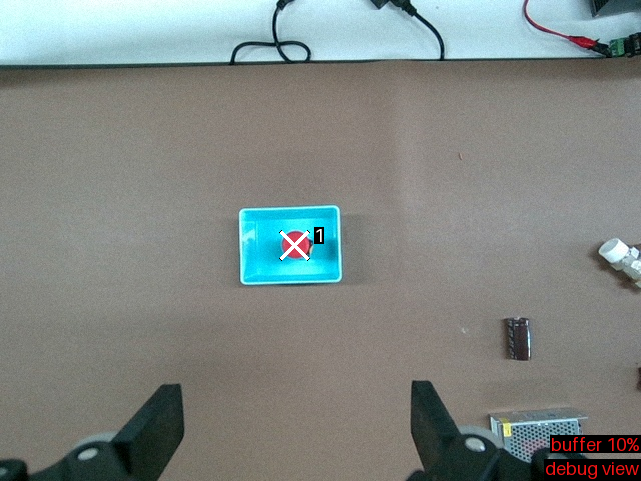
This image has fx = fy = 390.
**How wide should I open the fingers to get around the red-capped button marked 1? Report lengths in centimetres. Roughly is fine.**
About 4 cm across.

